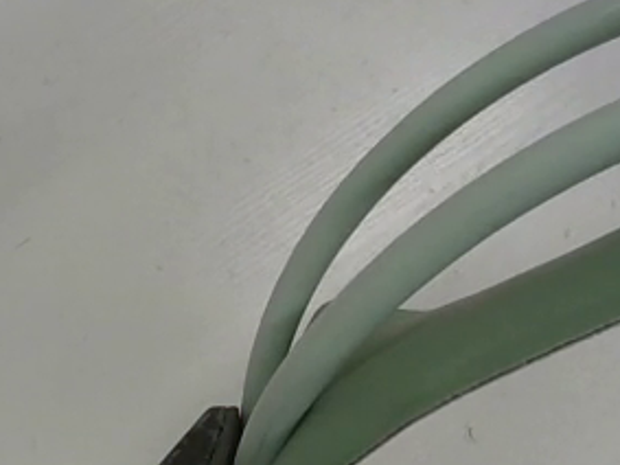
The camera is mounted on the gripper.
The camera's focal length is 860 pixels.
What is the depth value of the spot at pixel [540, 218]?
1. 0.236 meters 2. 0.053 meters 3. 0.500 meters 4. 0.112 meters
3

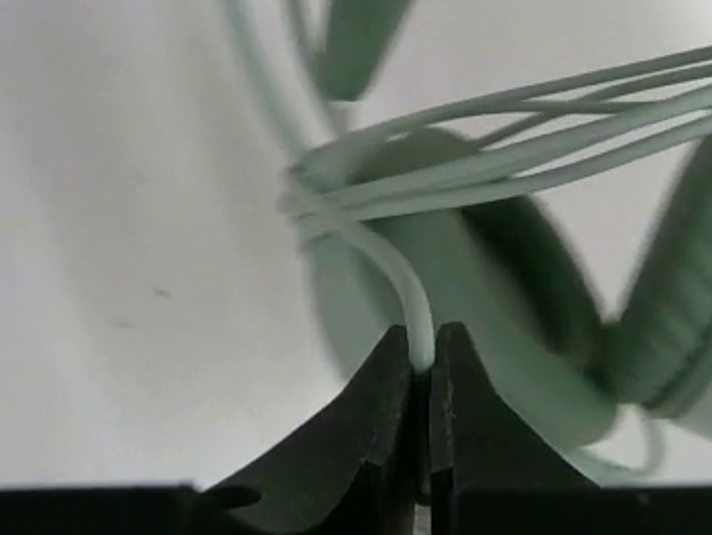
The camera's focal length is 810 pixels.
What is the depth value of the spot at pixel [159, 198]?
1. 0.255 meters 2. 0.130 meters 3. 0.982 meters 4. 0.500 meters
4

